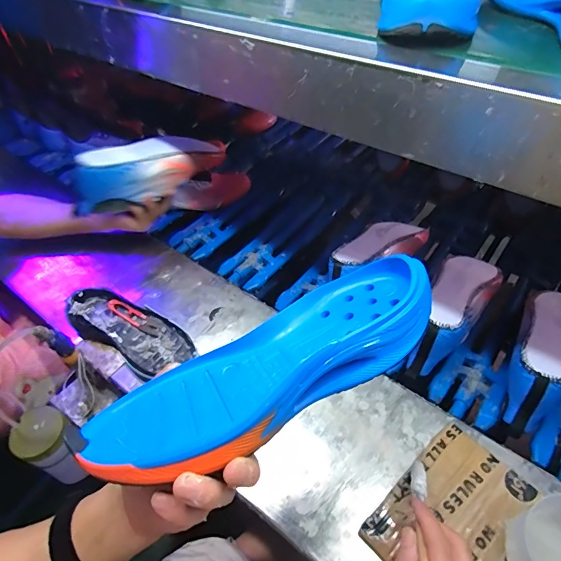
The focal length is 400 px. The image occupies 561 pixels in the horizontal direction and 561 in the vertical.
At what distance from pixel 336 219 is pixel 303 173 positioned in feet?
0.553

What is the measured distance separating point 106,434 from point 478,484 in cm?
40.9

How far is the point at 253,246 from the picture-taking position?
31.98 inches

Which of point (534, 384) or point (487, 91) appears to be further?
point (534, 384)

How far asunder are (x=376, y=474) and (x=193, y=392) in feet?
0.951

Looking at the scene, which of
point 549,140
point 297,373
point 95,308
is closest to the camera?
point 297,373

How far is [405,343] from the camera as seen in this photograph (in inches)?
11.35

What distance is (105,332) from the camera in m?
0.620

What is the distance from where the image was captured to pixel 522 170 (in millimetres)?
325

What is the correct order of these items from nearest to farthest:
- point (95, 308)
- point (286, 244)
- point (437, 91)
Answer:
point (437, 91) < point (95, 308) < point (286, 244)

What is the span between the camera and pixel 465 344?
63.2 cm

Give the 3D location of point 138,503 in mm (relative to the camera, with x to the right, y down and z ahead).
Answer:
(-117, 183, 330)

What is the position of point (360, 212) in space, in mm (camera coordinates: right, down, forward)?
(173, -148, 874)

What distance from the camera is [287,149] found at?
3.475ft

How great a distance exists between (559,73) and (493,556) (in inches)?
18.05

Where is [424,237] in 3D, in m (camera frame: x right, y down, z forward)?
(0.264, -0.080, 0.740)

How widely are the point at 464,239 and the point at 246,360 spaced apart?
628mm

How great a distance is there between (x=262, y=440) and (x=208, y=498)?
46 mm

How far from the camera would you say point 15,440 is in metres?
0.580

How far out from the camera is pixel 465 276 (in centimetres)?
64.5

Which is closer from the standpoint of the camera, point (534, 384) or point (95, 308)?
point (534, 384)

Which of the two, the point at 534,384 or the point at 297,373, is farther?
the point at 534,384

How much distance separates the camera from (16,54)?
1330mm
